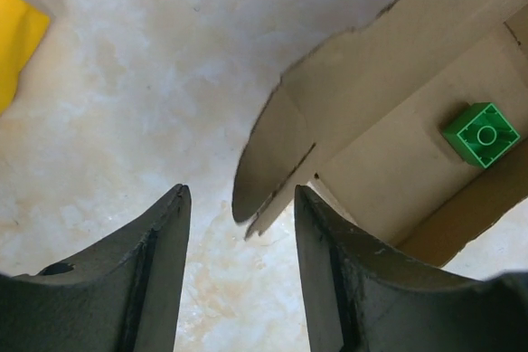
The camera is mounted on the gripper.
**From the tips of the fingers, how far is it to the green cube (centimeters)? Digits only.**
20.7

